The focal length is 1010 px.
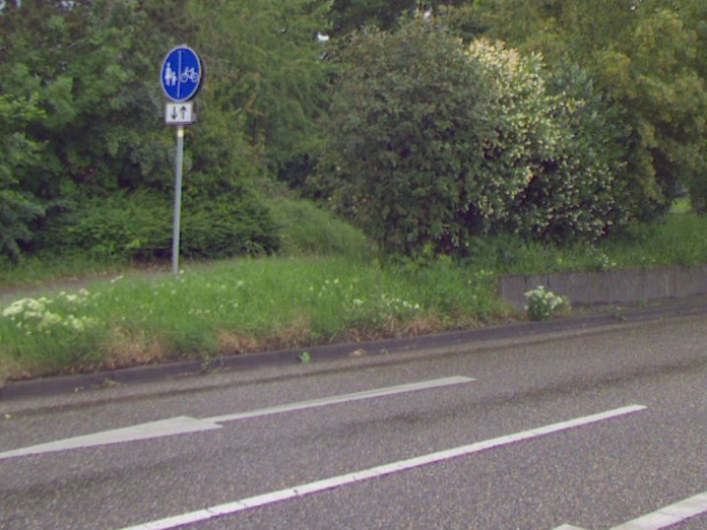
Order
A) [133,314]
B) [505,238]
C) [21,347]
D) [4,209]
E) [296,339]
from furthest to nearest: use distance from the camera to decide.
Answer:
[4,209]
[505,238]
[296,339]
[133,314]
[21,347]

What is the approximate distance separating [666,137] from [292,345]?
26.4ft

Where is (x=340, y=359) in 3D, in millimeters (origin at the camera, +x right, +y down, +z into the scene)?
(-125, 880, 9900)

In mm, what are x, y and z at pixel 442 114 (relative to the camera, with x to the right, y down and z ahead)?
(1157, -1904, 13160)

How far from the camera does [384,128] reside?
41.2 feet

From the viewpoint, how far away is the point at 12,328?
27.4 ft

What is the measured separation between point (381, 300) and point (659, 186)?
21.3 ft

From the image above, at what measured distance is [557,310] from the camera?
13405mm

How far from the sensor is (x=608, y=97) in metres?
15.3

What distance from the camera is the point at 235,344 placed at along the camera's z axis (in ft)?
31.7

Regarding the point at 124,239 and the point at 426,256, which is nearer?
the point at 426,256

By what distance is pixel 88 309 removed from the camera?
9208 millimetres

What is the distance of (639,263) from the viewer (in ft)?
51.2

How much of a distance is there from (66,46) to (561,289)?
35.6ft

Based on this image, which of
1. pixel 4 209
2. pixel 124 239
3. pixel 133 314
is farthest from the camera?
pixel 124 239

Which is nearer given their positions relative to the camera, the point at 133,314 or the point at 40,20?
the point at 133,314

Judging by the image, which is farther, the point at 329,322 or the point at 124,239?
the point at 124,239

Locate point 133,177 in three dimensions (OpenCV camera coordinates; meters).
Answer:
(-4.48, -1.73, 20.31)

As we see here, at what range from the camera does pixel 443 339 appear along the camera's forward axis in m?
11.5

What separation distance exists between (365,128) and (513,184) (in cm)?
220

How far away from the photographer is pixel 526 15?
18182mm

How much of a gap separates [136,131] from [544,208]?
8240 millimetres

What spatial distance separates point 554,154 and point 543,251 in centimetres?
153
